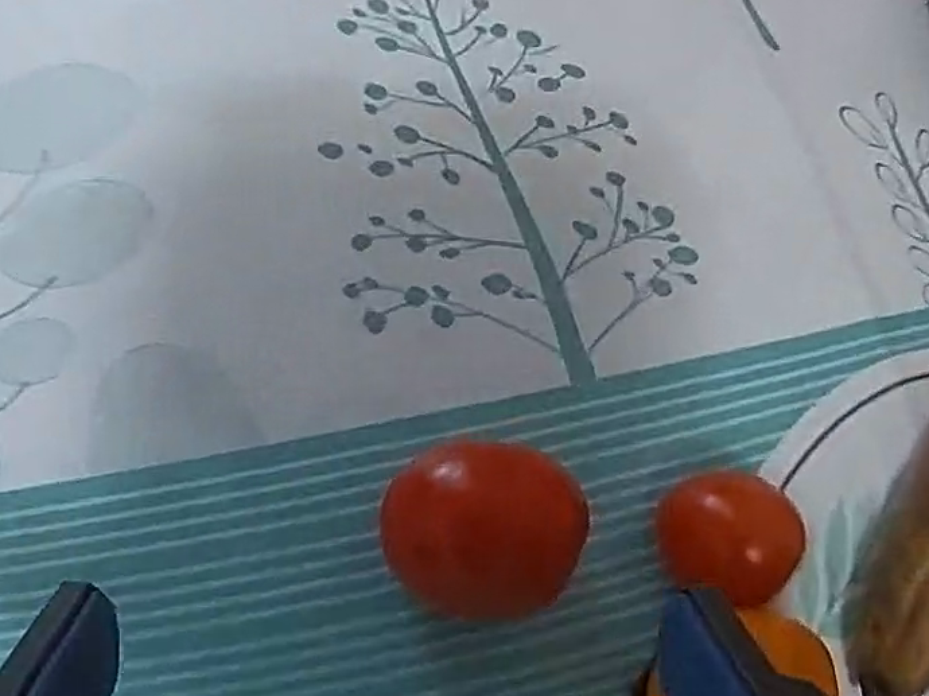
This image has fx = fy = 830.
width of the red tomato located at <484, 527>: 0.037 meters
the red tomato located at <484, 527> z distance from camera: 0.137 meters
